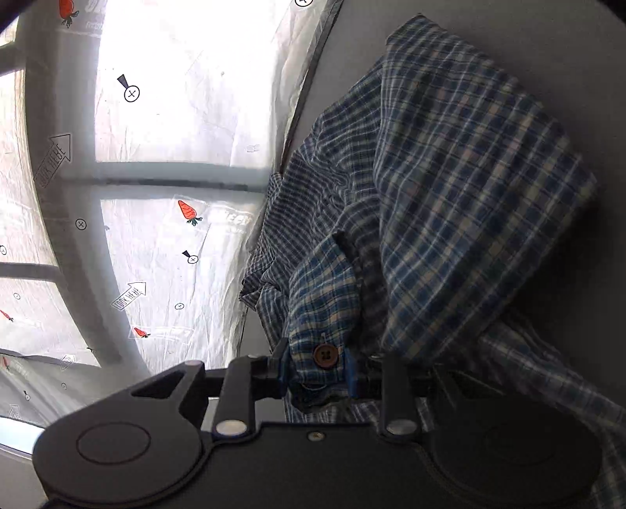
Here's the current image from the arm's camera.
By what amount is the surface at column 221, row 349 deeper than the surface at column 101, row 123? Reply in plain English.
About 60.4 centimetres.

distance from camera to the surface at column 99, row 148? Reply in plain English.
That's 36.4 centimetres.

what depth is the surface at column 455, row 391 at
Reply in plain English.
Around 6.8 centimetres.

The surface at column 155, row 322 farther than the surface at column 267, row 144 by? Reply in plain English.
27.5 centimetres, approximately.

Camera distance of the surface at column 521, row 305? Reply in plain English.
Maybe 9.9 centimetres.

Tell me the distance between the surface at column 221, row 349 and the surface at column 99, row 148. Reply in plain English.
About 75.0 centimetres, straight-line.

